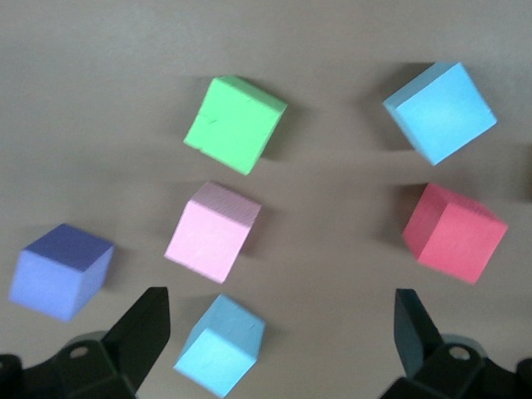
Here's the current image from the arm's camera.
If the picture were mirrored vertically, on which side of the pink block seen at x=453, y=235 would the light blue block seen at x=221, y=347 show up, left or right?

left

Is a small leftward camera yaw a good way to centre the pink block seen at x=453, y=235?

no

